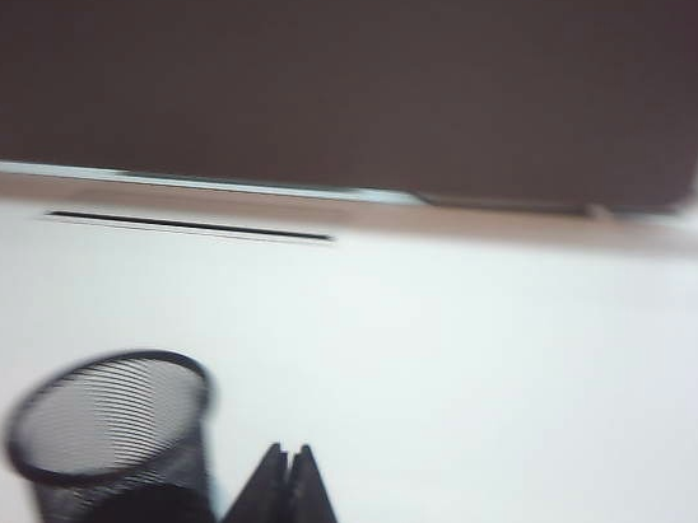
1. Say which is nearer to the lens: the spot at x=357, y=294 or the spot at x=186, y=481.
spot at x=186, y=481
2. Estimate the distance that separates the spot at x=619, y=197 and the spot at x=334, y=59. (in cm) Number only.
40.0
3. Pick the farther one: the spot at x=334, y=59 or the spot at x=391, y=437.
spot at x=334, y=59
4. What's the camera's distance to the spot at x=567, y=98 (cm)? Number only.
68.6
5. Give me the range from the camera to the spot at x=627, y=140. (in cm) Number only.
70.0
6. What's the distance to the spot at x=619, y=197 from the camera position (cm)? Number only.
73.7
